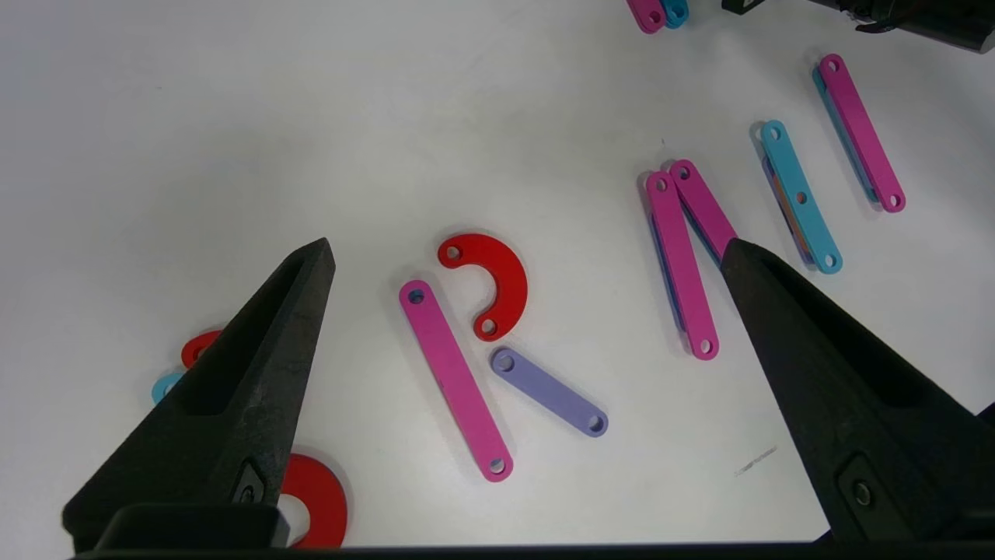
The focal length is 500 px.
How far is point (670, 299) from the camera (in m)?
0.343
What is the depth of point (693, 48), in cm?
36.2
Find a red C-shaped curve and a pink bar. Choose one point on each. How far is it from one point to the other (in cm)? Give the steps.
Red C-shaped curve: pixel (478, 250), depth: about 31.2 cm
Pink bar: pixel (420, 304), depth: about 29.6 cm
Difference in the image plane: about 4.7 cm
Depth difference = 31.2 - 29.6 = 1.6 cm
Straight-line distance = sqrt(difference in the image plane^2 + depth difference^2) = sqrt(4.7^2 + 1.6^2) = 5.0 cm
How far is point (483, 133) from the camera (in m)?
0.324
